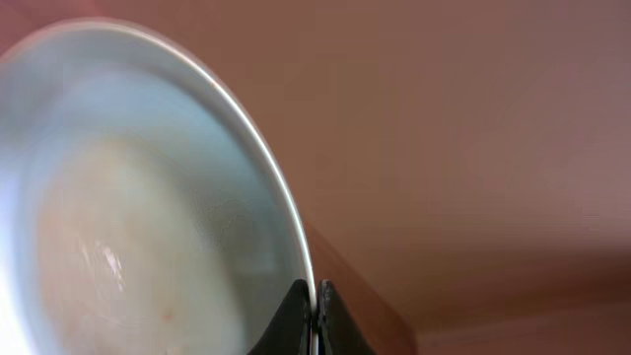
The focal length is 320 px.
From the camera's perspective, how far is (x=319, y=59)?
0.429 meters

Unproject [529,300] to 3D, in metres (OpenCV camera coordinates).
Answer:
(0.499, 0.285, 0.727)

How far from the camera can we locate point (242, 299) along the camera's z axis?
10.4cm

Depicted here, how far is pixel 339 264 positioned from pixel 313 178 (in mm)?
243

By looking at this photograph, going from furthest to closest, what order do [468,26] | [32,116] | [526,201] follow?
[526,201]
[468,26]
[32,116]

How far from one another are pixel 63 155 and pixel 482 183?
559mm

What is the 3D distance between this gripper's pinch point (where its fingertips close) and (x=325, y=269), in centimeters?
58.0

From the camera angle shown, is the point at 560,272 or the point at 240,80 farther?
the point at 560,272

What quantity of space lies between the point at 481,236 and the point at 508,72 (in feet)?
1.080

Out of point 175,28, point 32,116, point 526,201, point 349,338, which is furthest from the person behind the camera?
point 526,201

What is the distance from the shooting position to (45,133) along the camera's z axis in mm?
104

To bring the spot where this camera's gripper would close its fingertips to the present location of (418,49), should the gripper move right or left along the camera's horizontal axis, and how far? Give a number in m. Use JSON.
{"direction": "right", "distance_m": 0.134}

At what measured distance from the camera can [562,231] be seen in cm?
57.6

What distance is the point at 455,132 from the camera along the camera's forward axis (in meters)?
0.473

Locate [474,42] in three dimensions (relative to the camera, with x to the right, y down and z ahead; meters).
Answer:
(0.199, -0.164, 0.390)

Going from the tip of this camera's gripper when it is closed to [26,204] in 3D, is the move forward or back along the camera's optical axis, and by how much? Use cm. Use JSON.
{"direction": "forward", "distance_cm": 2.0}

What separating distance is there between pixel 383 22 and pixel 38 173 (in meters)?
0.381

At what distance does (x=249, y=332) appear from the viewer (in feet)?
0.343

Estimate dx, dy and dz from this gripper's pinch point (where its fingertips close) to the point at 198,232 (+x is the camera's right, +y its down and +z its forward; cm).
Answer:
(-3.6, -1.7, 0.8)

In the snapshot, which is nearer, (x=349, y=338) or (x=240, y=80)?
(x=349, y=338)

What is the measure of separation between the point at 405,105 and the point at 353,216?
0.818 ft

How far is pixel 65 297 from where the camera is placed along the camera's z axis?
0.391 feet

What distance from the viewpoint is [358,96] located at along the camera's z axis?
45.7 cm

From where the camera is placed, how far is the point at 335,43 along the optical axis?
414 millimetres

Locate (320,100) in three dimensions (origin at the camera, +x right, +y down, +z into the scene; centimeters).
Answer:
(1.2, -11.1, 46.8)

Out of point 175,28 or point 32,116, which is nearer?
point 32,116

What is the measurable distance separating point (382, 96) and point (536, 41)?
0.190 m
